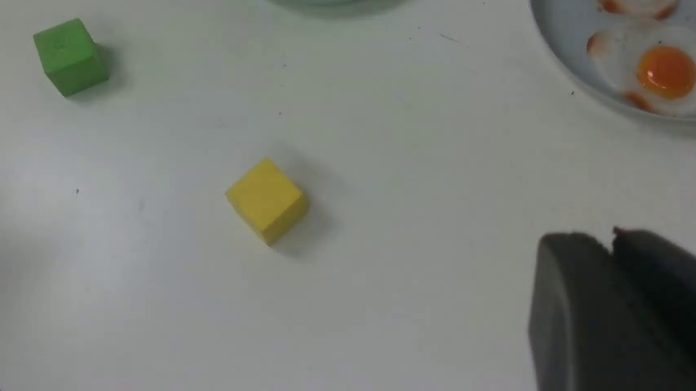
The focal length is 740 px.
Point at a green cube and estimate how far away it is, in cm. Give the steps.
Position in the image: (74, 69)
Edge pixels: (56, 25), (83, 89)
Apparent span = √((83 - 56)² + (89 - 25)²) = 69 px
Physical span ≈ 4.8 cm
Depth = focal length × physical span / apparent span = 740 × 4.8 / 69 = 51.5 cm
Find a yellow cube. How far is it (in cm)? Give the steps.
Position in the image: (271, 204)
Edge pixels: (245, 176), (291, 226)
Apparent span = √((291 - 245)² + (226 - 176)²) = 68 px
Physical span ≈ 4.4 cm
Depth = focal length × physical span / apparent span = 740 × 4.4 / 68 = 47.9 cm
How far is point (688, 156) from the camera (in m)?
0.480
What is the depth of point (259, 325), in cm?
45.4
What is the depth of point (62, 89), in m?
0.521
